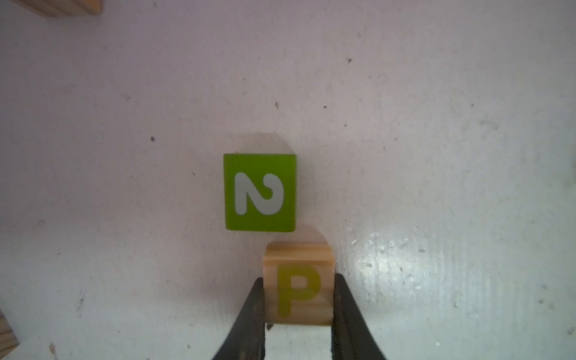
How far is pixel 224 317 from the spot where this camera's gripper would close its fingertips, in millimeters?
39

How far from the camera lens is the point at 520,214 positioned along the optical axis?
8.9 centimetres

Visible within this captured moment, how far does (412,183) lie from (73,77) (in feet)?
0.542

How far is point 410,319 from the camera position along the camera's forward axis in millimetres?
99

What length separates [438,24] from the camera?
83mm

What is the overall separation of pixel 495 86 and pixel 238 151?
0.370ft

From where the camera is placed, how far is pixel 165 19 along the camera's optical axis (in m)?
0.090

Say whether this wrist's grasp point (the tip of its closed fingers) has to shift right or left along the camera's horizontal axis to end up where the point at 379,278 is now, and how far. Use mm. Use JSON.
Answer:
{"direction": "right", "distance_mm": 44}

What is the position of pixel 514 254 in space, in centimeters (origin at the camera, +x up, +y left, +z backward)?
(-3.3, -10.3, -9.1)

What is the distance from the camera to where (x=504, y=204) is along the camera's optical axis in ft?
0.292

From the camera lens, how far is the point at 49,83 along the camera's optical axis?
9.7cm

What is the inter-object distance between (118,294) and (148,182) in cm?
6.1

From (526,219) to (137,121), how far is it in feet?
0.600

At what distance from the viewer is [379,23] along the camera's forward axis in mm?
84

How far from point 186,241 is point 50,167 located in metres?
0.077

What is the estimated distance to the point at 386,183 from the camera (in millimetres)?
92

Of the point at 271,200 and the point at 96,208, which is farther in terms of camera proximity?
the point at 96,208

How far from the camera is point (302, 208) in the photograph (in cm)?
9.6

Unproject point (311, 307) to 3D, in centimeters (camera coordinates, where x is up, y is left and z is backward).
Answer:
(-5.1, -1.0, -8.5)

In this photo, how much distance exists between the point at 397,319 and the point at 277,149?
9.7 centimetres

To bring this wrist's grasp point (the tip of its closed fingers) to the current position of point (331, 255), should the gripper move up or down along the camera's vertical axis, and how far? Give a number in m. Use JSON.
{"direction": "up", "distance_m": 0.019}

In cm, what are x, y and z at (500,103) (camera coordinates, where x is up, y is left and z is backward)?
(2.9, -8.9, -8.4)

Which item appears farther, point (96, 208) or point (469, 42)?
point (96, 208)

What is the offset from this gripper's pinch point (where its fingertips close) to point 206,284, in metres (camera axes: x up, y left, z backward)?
(-0.001, 0.042, -0.008)
